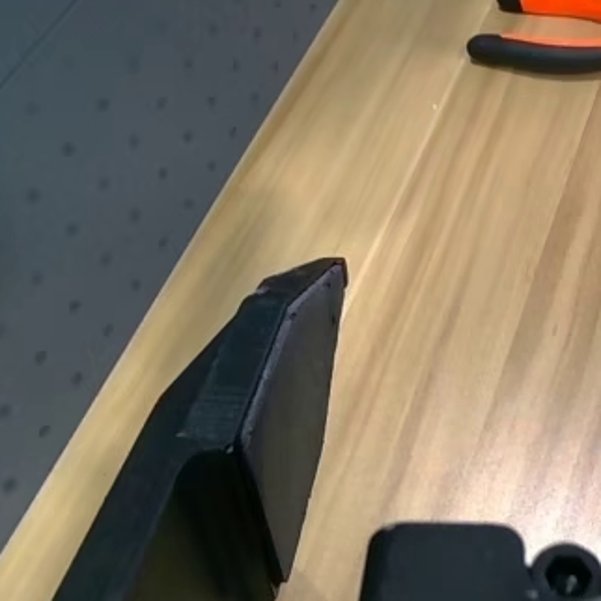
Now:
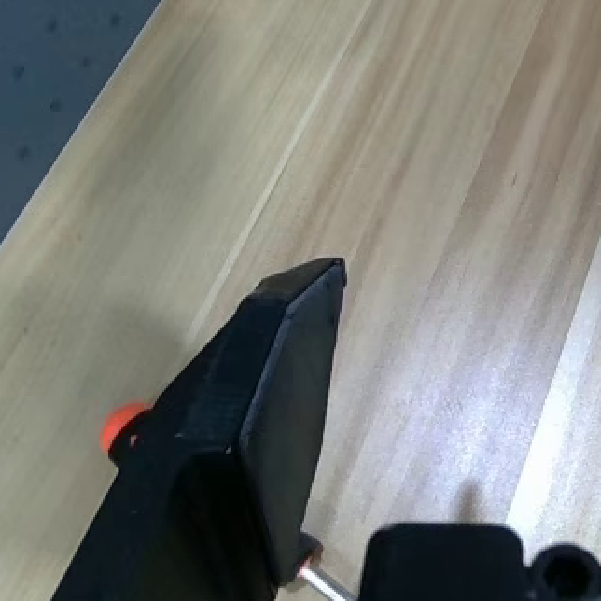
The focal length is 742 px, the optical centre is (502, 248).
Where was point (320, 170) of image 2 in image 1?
[373, 330]
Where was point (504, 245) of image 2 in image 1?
[549, 393]
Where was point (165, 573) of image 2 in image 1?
on the gripper
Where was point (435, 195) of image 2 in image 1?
[481, 347]
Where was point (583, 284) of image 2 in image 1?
out of view
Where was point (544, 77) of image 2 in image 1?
[576, 229]
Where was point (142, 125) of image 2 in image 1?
[211, 297]
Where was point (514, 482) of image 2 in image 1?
out of view
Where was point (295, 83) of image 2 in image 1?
[348, 249]
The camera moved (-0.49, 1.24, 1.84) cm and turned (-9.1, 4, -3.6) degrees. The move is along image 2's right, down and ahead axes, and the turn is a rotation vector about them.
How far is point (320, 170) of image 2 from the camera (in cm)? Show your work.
Match in image 1: (373, 330)
Lens distortion: small
With the camera's turn undone = (373, 330) rotated by (9.1, -4, 3.6) degrees = (318, 202)
Disparity in y = 202 − 170 = 32 px
Pixels from centre = 202 − 248 = -46 px
Depth = (focal length × move down − pixels from centre × move ahead) ÷ disparity = (742 × 1.24 − (-46) × 1.84) ÷ 32 = (920.08 − (-84.64)) ÷ 32 = 1004.72 ÷ 32 = 31.4 cm
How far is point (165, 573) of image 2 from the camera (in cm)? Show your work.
Match in image 1: it moves with the camera, so can't triangulate
Depth by eye ≈ 7.2 cm
